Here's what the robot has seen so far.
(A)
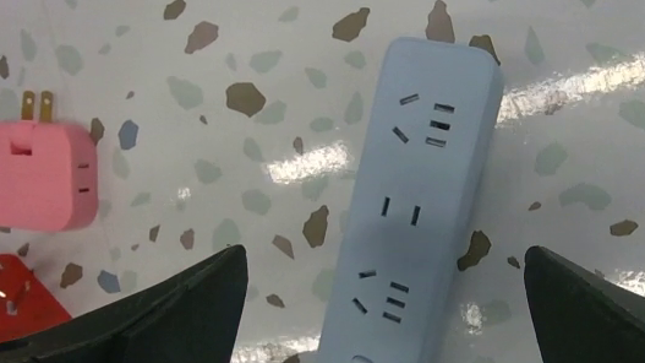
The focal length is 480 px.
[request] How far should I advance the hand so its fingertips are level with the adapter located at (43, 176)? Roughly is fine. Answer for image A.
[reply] 0.09 m.
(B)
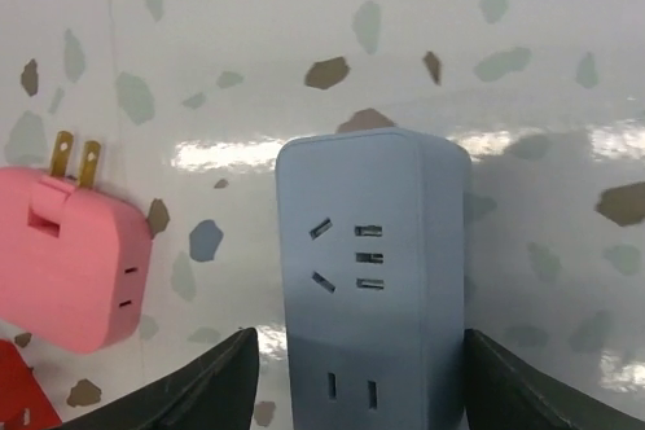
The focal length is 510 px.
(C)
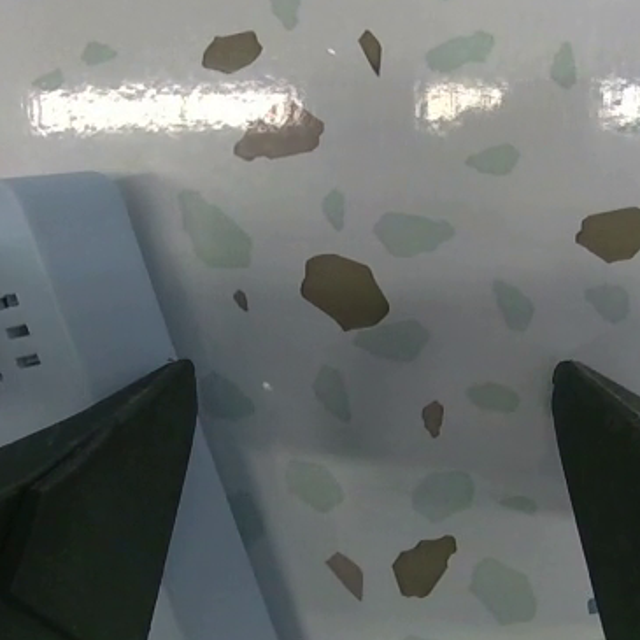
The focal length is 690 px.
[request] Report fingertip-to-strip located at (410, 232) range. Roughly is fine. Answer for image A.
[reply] 0.04 m.
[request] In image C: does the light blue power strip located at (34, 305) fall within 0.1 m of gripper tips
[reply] Yes.
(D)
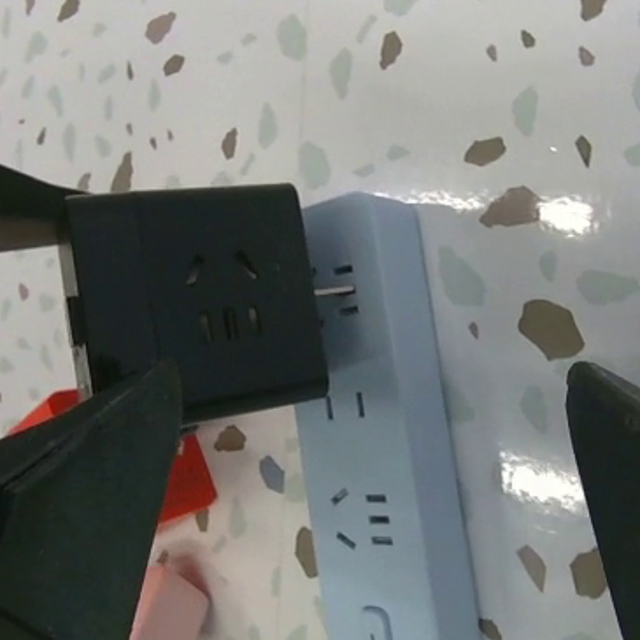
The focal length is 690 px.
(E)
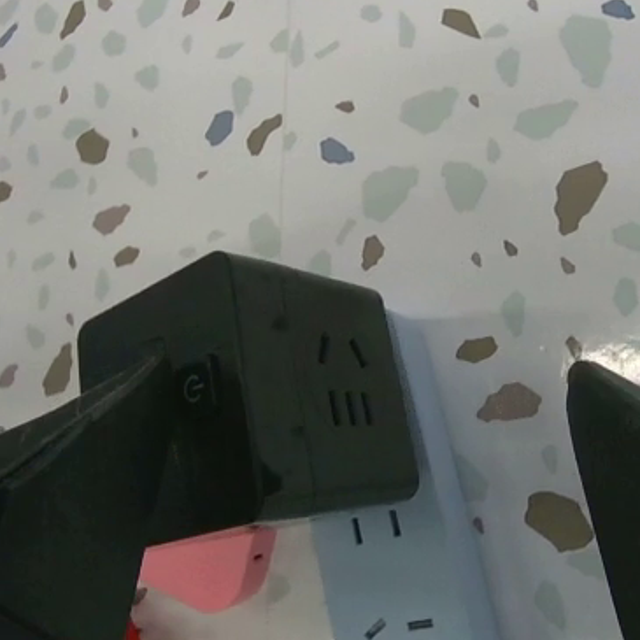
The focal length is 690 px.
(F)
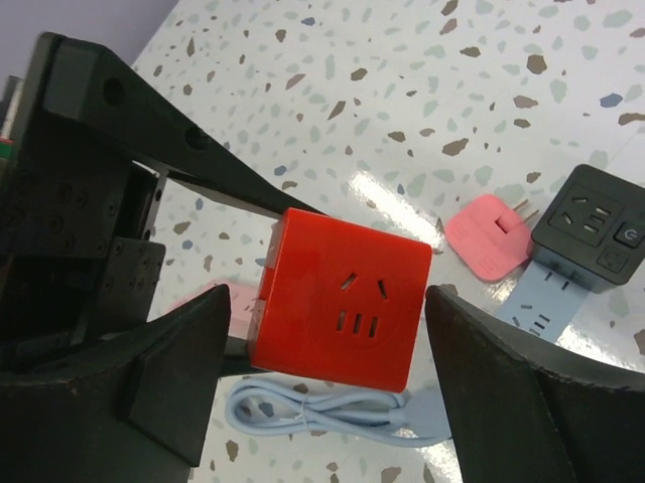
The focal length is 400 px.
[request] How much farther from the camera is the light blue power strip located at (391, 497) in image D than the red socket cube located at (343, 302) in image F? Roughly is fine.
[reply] 0.06 m.
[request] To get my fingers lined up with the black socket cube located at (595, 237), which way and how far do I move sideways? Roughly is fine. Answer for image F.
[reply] 0.16 m right.
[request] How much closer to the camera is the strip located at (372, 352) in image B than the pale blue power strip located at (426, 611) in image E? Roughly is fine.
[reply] 0.07 m.
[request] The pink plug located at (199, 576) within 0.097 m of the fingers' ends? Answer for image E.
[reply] No.
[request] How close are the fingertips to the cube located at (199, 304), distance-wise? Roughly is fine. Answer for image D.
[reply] 0.05 m.
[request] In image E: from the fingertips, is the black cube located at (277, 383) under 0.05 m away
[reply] Yes.
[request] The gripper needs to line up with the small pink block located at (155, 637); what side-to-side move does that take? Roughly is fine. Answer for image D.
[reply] 0.09 m left.
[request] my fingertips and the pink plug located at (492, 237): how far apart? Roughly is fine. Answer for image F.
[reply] 0.22 m.
